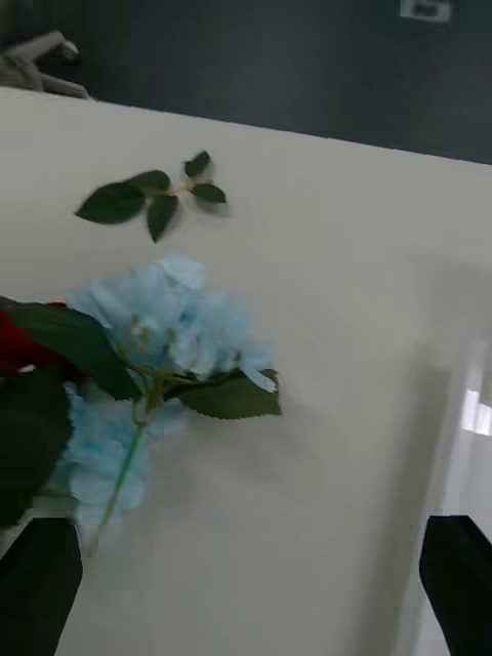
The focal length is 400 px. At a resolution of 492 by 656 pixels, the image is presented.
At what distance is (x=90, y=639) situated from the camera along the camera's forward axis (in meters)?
0.271

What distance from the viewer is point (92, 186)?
0.447 meters

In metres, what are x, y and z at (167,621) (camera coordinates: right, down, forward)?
(-0.050, 0.201, 0.274)

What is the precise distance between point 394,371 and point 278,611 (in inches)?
7.94

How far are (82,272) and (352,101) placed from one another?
64.19 inches

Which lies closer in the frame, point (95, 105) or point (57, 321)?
point (57, 321)

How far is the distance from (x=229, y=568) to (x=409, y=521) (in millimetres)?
136

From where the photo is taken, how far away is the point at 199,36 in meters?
1.856

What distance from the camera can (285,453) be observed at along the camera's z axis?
1.043ft

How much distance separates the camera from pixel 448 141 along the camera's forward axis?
1514mm

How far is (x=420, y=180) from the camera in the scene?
0.431m

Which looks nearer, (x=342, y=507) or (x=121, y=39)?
(x=342, y=507)

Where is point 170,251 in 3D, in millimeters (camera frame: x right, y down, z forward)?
(-70, -78, 403)

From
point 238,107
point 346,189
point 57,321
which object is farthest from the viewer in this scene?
point 238,107

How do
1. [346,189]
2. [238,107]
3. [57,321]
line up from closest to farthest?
1. [57,321]
2. [346,189]
3. [238,107]

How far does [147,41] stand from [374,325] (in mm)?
2072

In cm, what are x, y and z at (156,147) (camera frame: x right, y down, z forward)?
(-9.9, -21.4, 46.9)

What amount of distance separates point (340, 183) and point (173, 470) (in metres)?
0.334

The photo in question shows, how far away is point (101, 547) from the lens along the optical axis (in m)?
0.294

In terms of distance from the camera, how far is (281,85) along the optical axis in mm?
1694

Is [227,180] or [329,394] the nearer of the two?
[329,394]

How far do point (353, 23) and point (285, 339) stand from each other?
6.974ft

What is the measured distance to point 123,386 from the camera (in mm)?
242
